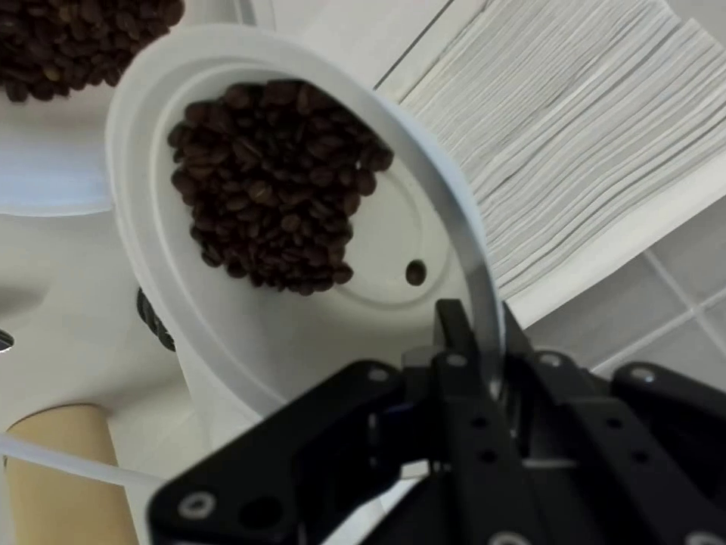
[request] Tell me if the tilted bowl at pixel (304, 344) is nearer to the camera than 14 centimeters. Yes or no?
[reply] No.
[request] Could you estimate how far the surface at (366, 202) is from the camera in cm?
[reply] 20.7 centimeters.
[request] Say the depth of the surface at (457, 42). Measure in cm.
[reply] 34.0 centimeters.
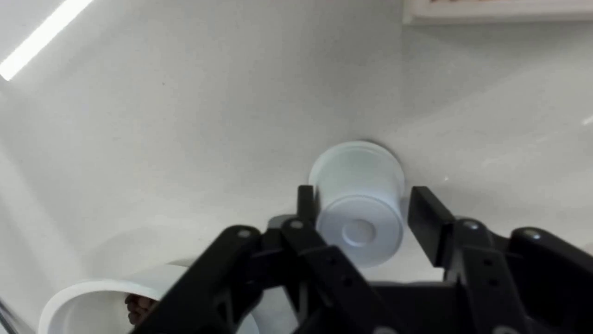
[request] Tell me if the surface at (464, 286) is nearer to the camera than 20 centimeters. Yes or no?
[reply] Yes.
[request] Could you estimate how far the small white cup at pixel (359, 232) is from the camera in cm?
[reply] 14.0 centimeters.
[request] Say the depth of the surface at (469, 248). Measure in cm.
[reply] 10.2 centimeters.
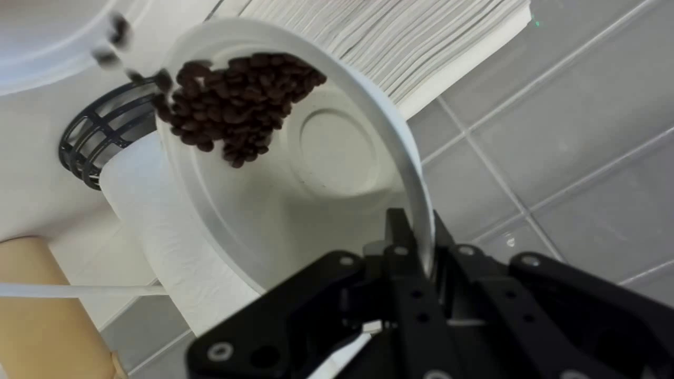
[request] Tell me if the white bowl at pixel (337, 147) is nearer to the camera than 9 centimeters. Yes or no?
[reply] No.
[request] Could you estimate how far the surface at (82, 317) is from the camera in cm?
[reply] 47.6 centimeters.
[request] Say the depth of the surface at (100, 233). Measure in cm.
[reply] 61.8 centimeters.
